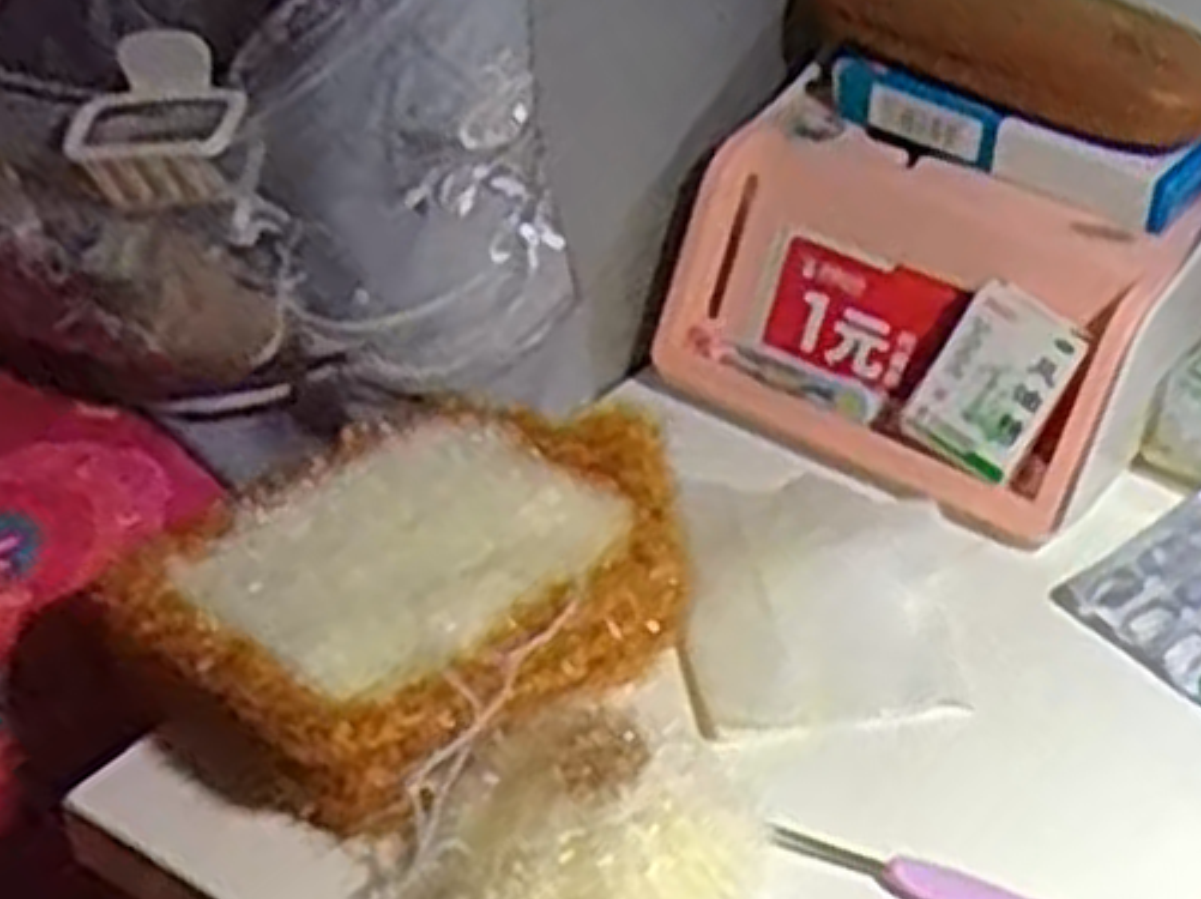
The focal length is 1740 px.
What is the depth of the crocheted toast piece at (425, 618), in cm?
49.6
